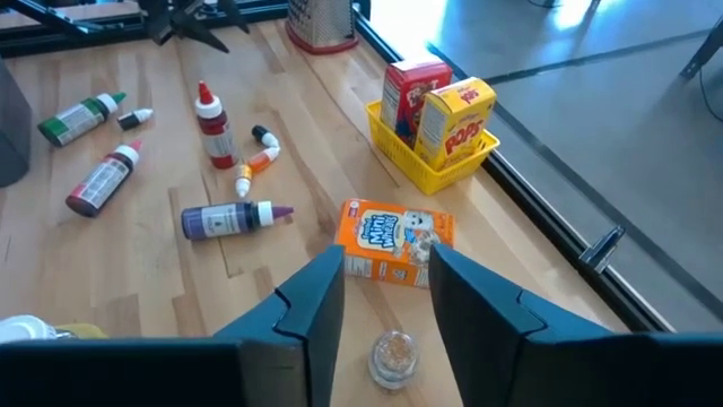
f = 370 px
Tell me the distance between the camera and the orange box at (388, 233). Tell me briefly. -> Roughly 15.1 inches from the viewpoint.
Please tell me how long the green bottle at (73, 122) is. Tell me briefly. -> Maybe 4.8 inches.
Need depth of the yellow basket from the camera. Tell me briefly. -> Looks like 17.6 inches.
What gripper opening do I need for the green bottle at (73, 122)? Tell me briefly. -> About 1.4 inches.
